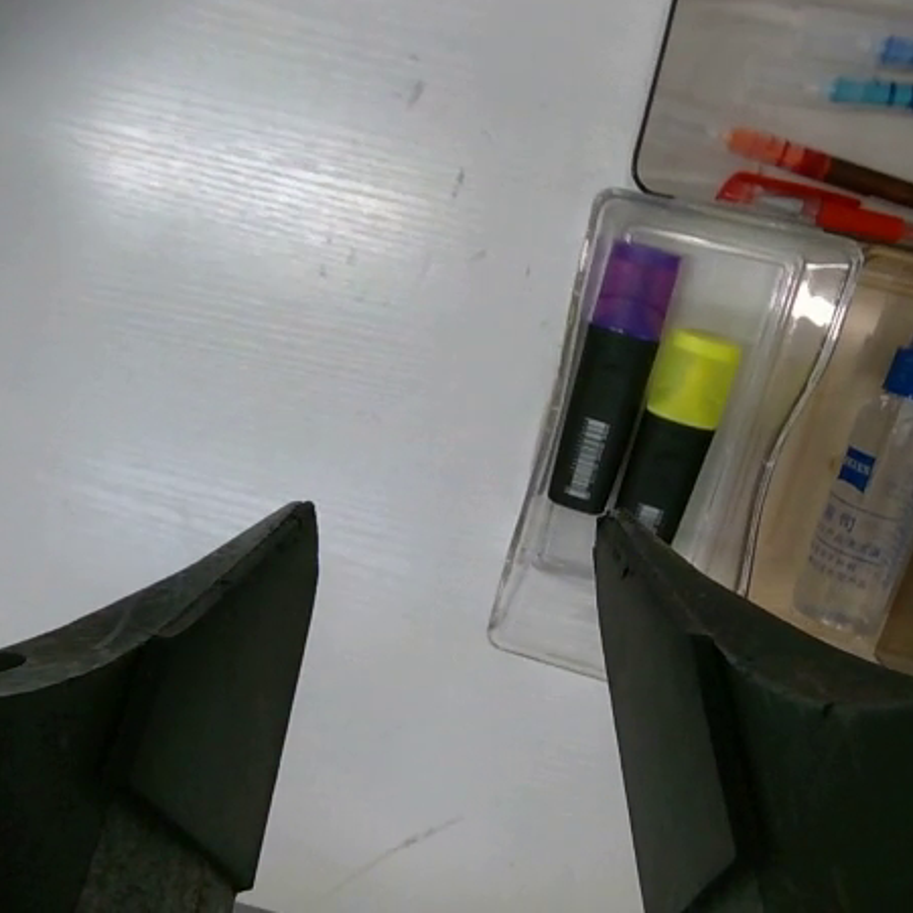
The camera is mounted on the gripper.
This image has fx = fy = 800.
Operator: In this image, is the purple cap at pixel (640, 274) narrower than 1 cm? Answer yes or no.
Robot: No.
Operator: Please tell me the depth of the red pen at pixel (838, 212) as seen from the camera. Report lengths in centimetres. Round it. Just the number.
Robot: 28
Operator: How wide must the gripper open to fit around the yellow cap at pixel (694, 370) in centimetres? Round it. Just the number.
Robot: 3
